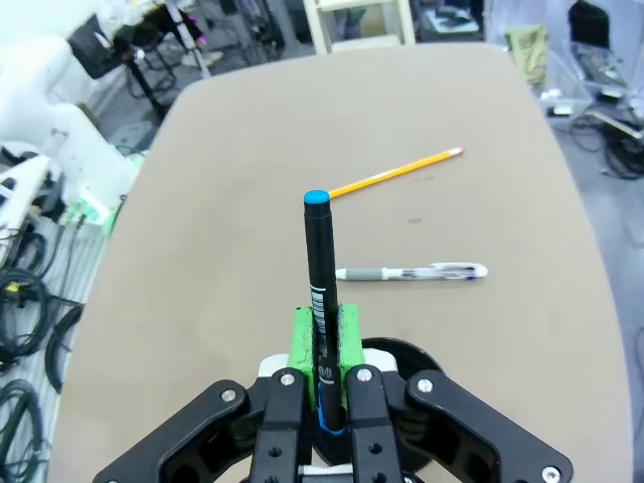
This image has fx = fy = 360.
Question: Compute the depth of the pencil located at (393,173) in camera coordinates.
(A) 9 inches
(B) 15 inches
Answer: (B)

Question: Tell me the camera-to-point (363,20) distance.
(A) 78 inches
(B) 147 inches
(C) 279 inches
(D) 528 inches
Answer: (A)

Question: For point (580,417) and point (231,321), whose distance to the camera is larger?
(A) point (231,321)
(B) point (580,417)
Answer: (A)

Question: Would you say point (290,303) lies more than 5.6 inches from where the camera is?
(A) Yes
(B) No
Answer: (A)

